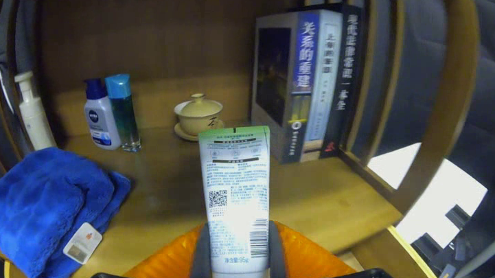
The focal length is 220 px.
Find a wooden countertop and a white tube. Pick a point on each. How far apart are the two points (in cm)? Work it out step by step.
Wooden countertop: at (316, 200), depth ≈ 27.5 cm
White tube: at (235, 203), depth ≈ 12.3 cm
Gap in the image plane ≈ 11.8 cm
Depth gap = 27.5 - 12.3 = 15.2 cm
Distance = sqrt(gap in the image plane^2 + depth gap^2) = sqrt(11.8^2 + 15.2^2) = 19.2 cm
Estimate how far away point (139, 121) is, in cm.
46.7
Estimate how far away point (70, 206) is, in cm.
16.1
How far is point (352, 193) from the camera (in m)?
0.283
